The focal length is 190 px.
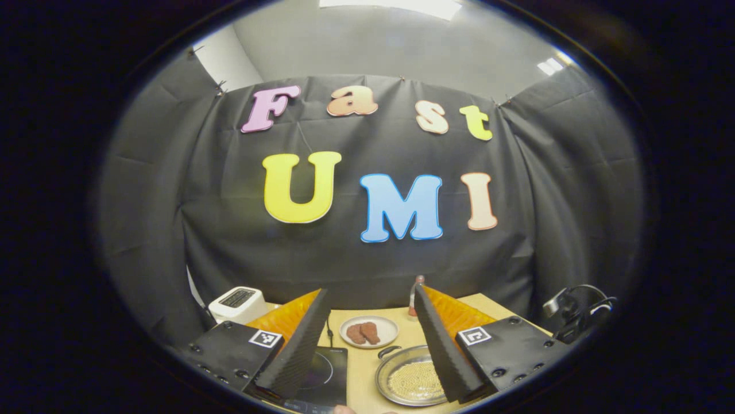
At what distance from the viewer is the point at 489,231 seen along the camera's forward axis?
73.8 centimetres

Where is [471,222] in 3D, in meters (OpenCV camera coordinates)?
(0.480, 0.070, 0.744)

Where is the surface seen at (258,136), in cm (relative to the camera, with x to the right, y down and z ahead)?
(-54.5, -41.5, 73.8)

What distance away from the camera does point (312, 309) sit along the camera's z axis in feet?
0.35

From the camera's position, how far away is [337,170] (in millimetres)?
749

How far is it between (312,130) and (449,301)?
896mm

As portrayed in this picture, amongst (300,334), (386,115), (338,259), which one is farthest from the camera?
(386,115)

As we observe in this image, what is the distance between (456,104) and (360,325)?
1.46m

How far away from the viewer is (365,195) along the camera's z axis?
736 millimetres

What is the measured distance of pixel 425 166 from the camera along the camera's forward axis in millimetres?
786

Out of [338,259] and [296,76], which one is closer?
[338,259]

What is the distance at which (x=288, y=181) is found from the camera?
0.71 metres

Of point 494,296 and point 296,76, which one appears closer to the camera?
point 494,296

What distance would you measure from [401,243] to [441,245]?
184 mm

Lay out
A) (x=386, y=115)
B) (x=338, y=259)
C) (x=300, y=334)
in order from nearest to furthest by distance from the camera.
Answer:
(x=300, y=334) < (x=338, y=259) < (x=386, y=115)

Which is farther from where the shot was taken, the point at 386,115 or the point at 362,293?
the point at 386,115

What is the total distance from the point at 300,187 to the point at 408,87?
3.206 ft

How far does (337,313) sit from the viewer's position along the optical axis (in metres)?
0.66

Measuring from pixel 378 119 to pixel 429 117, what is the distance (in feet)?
1.00

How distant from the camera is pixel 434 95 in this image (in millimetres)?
925

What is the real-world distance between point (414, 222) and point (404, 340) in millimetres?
527

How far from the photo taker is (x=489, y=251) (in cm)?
73.1

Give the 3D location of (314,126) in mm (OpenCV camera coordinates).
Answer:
(-253, -455, 784)
